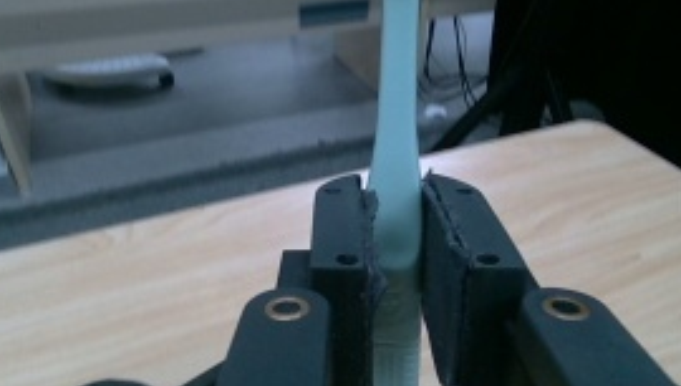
distance between the surface at (235, 137) and the pale green toothbrush at (397, 142) ... 1.67 metres
the surface at (374, 74) depth estimate ... 1.98 metres
the surface at (510, 351) observed depth ... 0.08 metres
sensor-to-pale green toothbrush at (397, 142) distance ... 0.10 metres
more remote of the surface at (609, 102) and the surface at (225, 79) ... The surface at (225, 79)
